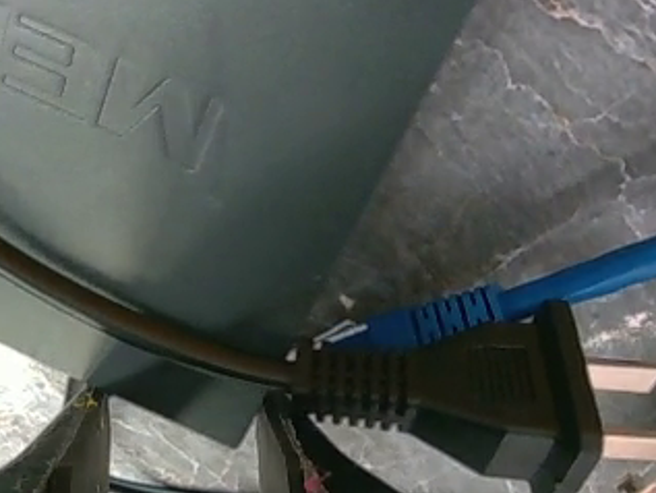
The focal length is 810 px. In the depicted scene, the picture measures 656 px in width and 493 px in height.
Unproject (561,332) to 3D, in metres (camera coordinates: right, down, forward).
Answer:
(0.033, 0.013, 0.124)

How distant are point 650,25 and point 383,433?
8.5 cm

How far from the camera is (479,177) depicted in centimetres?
14.1

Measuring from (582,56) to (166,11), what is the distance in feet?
0.210

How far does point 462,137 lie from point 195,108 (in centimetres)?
4.7

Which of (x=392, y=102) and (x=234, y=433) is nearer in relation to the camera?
(x=392, y=102)

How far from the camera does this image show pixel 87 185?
0.391 ft

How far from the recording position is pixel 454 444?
0.123 metres

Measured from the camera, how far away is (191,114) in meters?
0.113

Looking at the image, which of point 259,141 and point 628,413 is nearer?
point 259,141

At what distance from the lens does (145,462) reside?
0.172 m

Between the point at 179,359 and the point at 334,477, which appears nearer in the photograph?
the point at 334,477

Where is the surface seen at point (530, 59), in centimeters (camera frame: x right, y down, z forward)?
(3.0, -2.8, 13.2)

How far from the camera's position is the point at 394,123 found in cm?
11.2

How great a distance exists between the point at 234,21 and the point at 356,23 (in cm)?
1.6

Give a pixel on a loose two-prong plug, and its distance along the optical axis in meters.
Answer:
[466,396], 0.121 meters

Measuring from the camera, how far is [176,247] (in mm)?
122

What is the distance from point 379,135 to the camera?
0.113 metres
